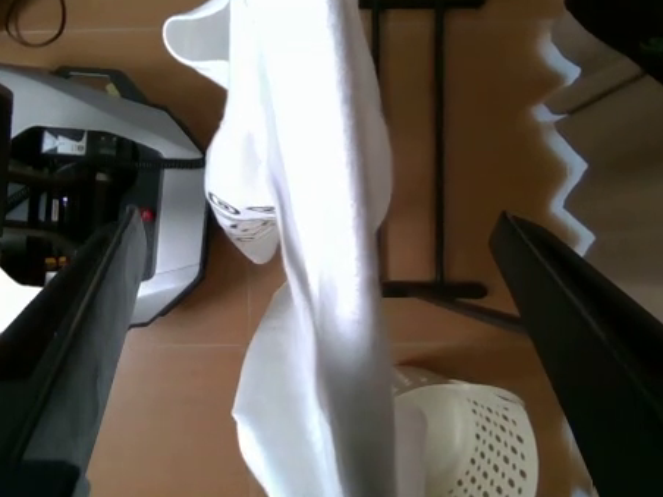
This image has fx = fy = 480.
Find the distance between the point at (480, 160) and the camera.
1.157 m.
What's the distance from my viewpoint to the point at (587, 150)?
1.173 m.
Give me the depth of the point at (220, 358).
1.077 m.
